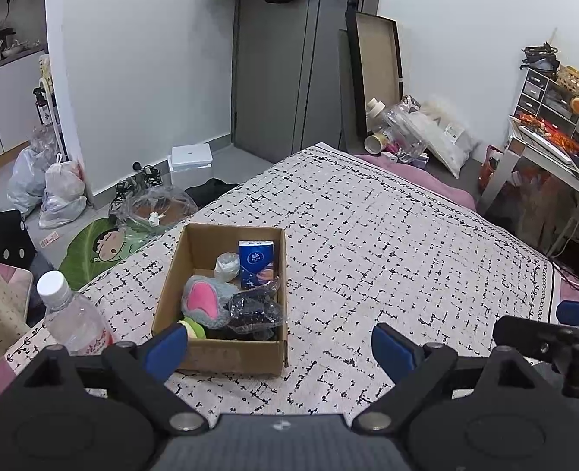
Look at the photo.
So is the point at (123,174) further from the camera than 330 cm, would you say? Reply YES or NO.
NO
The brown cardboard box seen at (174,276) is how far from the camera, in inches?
Around 16.1 in.
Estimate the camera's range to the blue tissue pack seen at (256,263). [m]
0.467 m.
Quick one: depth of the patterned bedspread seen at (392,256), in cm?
About 57.3 cm from the camera.
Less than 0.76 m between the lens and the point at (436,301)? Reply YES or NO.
YES
